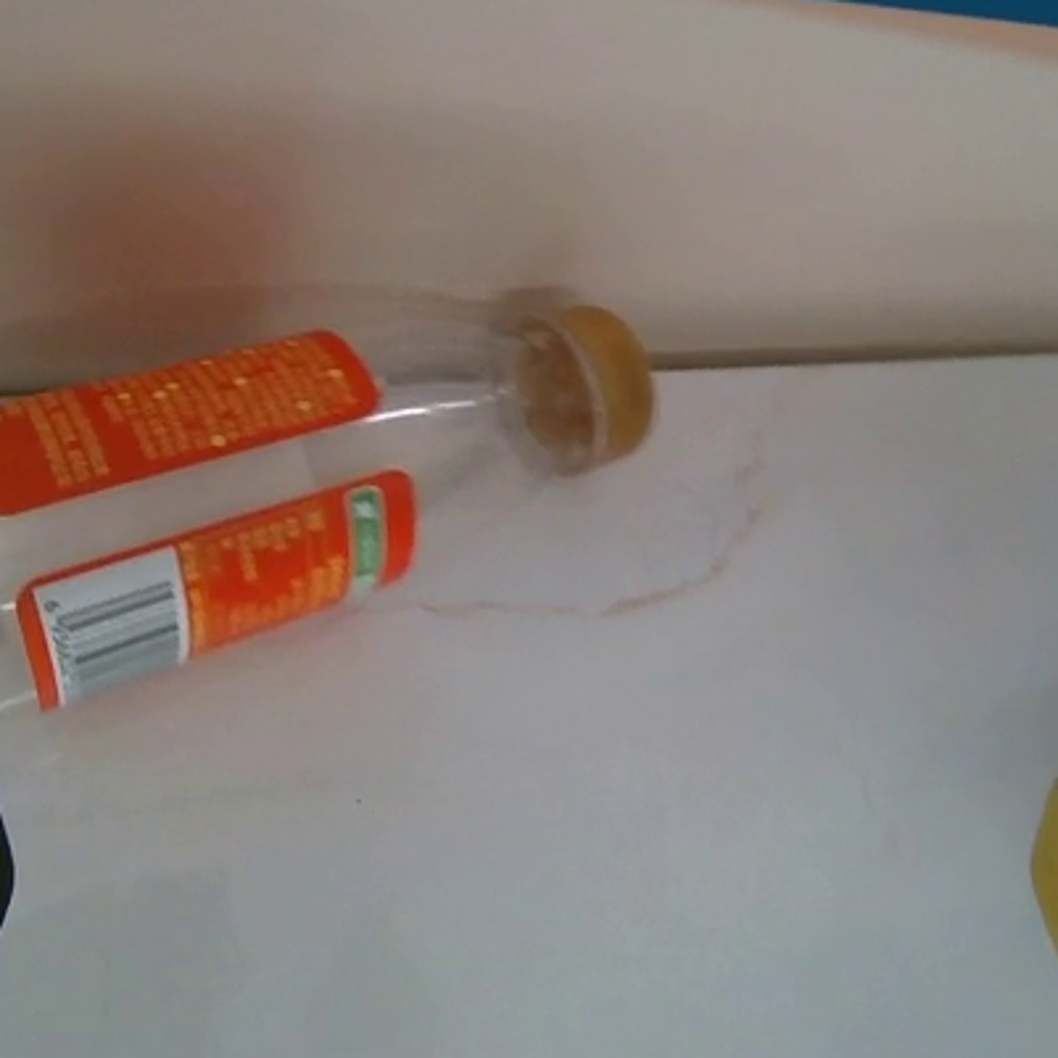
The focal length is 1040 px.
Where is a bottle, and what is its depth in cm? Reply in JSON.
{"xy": [120, 526], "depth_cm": 17.8}
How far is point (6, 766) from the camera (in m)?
0.210
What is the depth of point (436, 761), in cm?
23.6
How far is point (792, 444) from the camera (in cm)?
30.3
